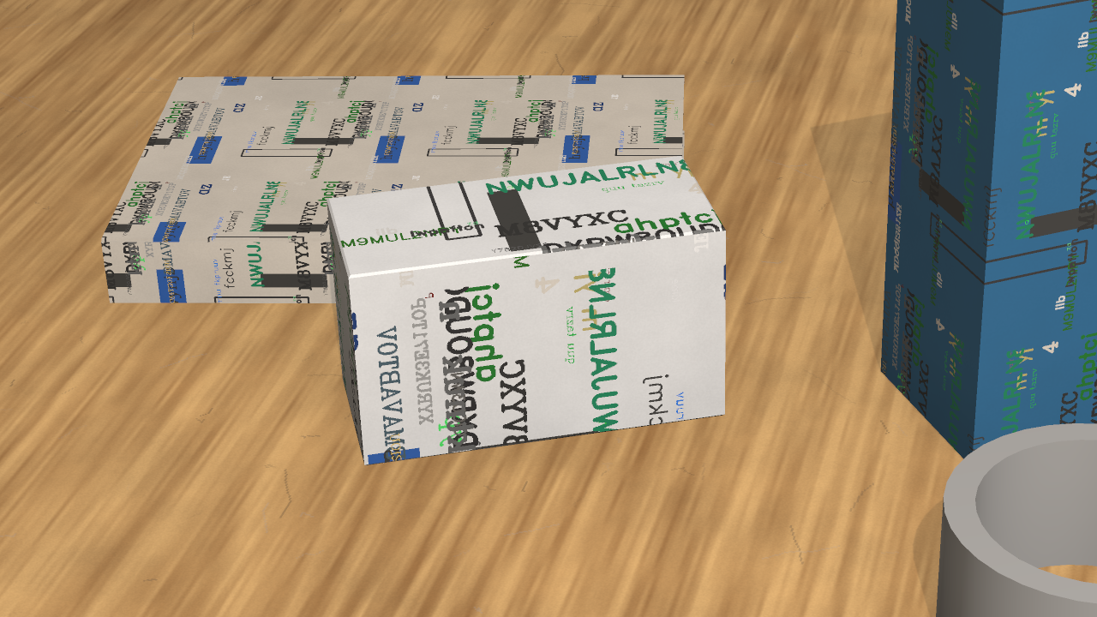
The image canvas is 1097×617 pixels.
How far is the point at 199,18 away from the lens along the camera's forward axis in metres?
1.175

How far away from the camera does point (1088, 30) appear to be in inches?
28.87

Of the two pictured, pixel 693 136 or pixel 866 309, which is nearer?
pixel 866 309

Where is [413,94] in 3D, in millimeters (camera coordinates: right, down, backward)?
(-59, -93, -1019)

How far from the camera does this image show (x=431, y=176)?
3.114 ft

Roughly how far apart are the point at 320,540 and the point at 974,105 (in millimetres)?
257

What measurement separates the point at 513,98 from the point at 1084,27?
0.334 meters

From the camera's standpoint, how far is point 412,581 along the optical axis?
75.7 cm

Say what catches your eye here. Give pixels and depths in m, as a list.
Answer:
- box (529, 308): 0.799 m

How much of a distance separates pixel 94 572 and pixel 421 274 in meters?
0.145

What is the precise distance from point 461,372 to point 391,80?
0.857ft

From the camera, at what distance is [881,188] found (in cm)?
98.9

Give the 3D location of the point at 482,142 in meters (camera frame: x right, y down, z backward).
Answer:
(-0.028, -0.069, -0.975)

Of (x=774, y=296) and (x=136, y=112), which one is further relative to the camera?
(x=136, y=112)

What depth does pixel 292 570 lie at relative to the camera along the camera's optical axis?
2.509 ft

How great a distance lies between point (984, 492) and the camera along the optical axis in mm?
718

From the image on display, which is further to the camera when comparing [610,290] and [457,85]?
[457,85]

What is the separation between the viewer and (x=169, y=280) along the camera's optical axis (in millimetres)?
917
